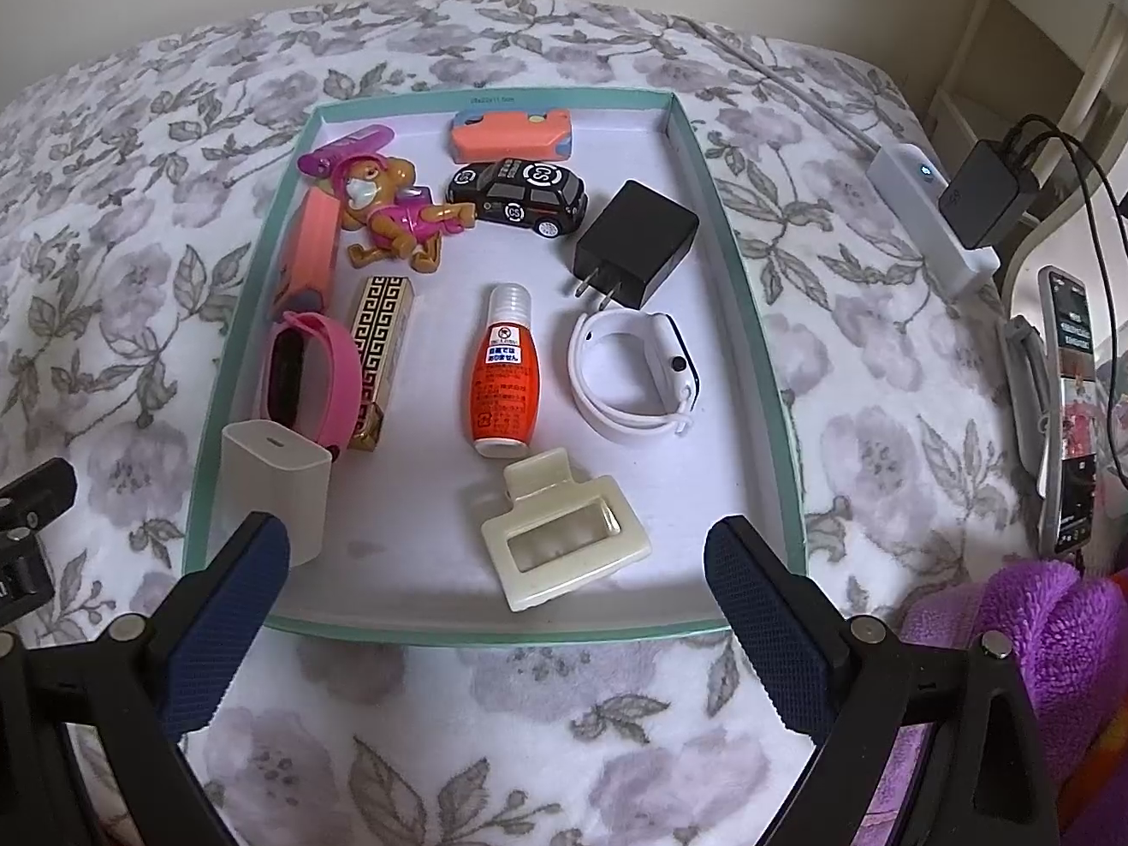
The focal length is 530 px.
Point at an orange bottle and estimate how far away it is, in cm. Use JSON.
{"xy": [504, 390], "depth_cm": 20.2}
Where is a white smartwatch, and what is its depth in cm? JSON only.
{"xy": [665, 351], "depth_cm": 19.3}
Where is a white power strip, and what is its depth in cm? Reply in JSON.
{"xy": [908, 181], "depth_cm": 25.5}
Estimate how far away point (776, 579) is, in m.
0.079
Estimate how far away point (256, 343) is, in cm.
23.3
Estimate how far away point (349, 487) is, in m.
0.207
